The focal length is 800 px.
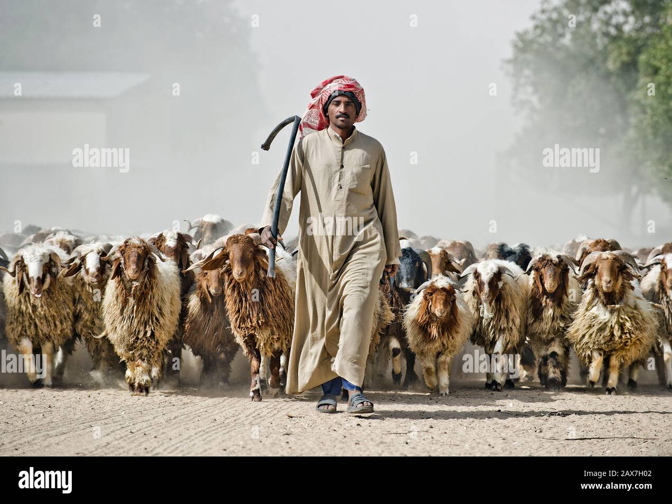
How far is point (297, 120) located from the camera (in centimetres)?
671

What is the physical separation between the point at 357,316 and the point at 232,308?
1.99 m

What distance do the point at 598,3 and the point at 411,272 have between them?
118ft

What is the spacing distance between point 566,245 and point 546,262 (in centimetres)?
564

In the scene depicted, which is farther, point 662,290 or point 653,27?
point 653,27

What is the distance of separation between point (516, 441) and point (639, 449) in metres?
0.82

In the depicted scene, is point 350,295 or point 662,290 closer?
point 350,295

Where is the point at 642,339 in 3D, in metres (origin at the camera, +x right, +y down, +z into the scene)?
(3.21, 0.92, 8.38)

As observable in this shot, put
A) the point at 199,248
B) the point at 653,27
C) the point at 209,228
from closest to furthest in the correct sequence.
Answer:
the point at 199,248, the point at 209,228, the point at 653,27

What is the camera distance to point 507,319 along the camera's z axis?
8.75 meters

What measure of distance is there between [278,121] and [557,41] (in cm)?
1536

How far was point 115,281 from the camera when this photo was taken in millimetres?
8115

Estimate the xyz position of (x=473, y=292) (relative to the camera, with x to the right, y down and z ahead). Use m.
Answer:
(1.54, 0.45, 8.94)

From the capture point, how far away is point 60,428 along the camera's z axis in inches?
236

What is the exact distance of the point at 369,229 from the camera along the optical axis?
636 centimetres

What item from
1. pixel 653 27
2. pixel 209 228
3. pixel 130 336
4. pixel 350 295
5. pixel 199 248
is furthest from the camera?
pixel 653 27

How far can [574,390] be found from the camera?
8.57 metres

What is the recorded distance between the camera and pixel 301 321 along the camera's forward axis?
6472 mm

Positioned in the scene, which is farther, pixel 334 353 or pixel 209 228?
pixel 209 228

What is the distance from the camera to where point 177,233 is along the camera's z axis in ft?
30.1

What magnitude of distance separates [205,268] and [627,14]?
3707 centimetres

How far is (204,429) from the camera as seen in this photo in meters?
5.88
